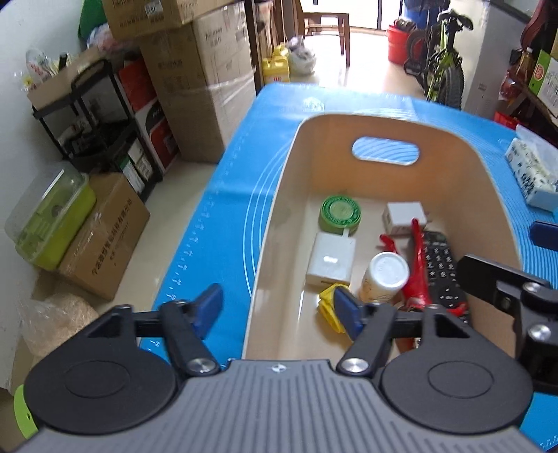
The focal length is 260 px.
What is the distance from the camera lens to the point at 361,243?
290 millimetres

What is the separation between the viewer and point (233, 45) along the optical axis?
79.8 cm

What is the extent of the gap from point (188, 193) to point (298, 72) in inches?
43.38

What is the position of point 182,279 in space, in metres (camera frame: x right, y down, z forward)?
(-0.112, 0.060, 0.285)

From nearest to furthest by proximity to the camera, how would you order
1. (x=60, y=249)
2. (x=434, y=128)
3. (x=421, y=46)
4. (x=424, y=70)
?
(x=434, y=128)
(x=60, y=249)
(x=424, y=70)
(x=421, y=46)

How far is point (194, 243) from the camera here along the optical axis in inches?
12.28

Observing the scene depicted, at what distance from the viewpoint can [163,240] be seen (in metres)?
0.868

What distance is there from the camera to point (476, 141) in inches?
15.27

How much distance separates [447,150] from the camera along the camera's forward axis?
0.786 feet

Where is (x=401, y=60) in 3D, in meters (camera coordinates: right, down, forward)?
(0.984, -1.344, 1.609)

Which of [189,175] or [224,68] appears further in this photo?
[189,175]

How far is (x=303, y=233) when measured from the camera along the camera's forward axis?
0.300 metres

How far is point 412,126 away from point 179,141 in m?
0.990

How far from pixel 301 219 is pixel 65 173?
2.448ft

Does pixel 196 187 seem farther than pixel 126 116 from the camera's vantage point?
Yes

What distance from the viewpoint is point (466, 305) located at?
0.184 m

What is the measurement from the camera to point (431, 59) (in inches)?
28.91

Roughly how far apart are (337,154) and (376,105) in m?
0.271

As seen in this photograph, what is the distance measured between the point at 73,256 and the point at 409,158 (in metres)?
0.857

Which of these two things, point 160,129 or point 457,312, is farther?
point 160,129

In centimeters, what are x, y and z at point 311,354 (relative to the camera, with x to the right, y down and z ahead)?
(3.1, 12.0, 22.5)

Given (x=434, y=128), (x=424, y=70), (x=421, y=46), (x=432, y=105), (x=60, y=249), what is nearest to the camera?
(x=434, y=128)

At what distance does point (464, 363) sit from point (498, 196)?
205 mm
